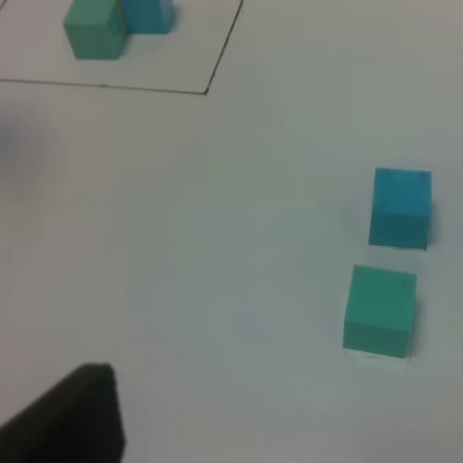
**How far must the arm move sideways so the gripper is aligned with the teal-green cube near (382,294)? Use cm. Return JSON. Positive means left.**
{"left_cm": -5.5}

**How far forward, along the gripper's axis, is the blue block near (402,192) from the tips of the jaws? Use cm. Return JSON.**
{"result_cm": 29.0}

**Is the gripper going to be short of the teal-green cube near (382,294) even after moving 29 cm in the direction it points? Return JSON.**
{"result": false}

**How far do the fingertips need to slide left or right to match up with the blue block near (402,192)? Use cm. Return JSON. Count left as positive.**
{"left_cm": -7.8}

